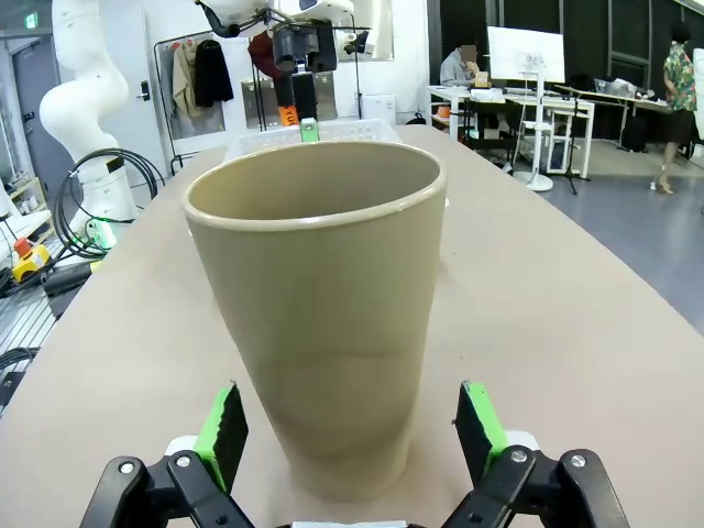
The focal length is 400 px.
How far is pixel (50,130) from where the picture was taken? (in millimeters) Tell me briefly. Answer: I'd estimate 586 millimeters.
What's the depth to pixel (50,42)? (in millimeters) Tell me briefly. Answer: 2854 millimeters.
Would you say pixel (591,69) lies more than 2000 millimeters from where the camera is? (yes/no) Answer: yes
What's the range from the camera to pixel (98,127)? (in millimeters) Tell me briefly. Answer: Estimated at 677 millimeters.
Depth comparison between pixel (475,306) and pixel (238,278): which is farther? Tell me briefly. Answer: The more distant is pixel (475,306).
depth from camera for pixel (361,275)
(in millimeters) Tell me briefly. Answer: 101 millimeters from the camera.
